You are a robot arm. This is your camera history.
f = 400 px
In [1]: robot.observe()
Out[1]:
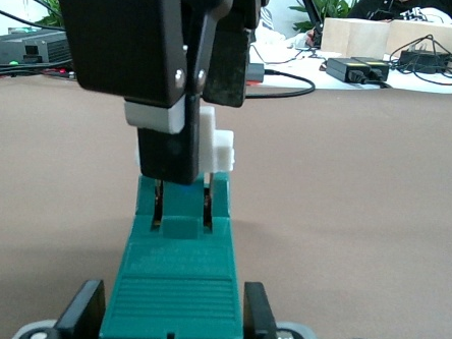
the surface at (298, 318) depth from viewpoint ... 16 centimetres
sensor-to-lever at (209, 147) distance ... 16 centimetres
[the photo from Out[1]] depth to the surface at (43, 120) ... 41 centimetres
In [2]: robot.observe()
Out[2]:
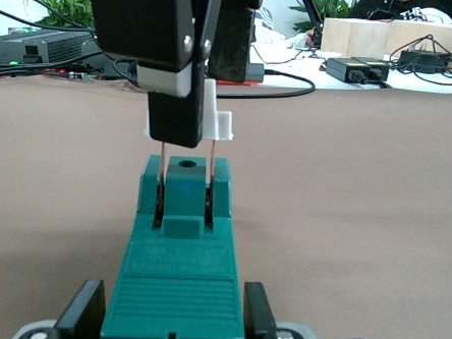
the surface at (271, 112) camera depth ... 47 centimetres
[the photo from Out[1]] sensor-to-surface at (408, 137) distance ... 40 centimetres
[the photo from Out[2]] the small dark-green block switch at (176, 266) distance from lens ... 14 centimetres
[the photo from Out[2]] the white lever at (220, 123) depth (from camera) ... 18 centimetres
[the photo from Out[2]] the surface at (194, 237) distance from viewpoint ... 16 centimetres
